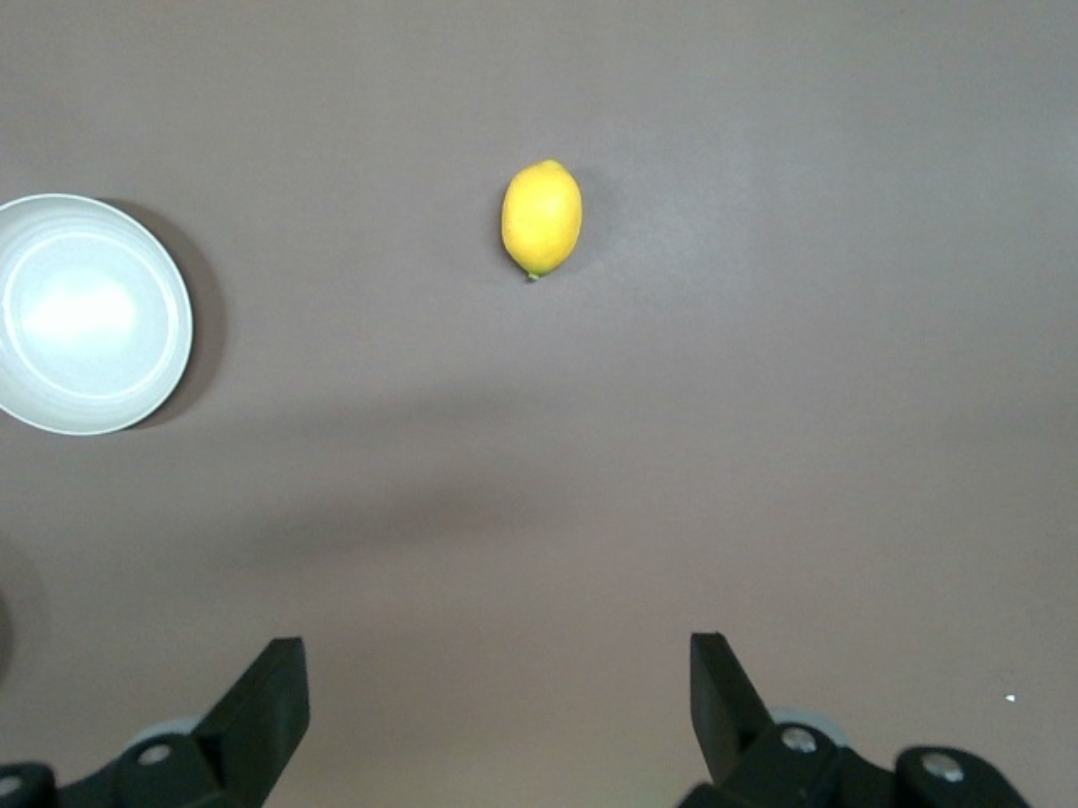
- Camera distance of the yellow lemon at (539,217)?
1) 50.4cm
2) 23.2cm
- 1)
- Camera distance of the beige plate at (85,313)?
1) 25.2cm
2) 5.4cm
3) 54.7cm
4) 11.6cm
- 3)
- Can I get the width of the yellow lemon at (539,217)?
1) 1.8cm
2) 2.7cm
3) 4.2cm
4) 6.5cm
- 4)
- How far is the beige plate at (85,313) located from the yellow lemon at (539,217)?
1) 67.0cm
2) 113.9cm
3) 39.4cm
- 3)
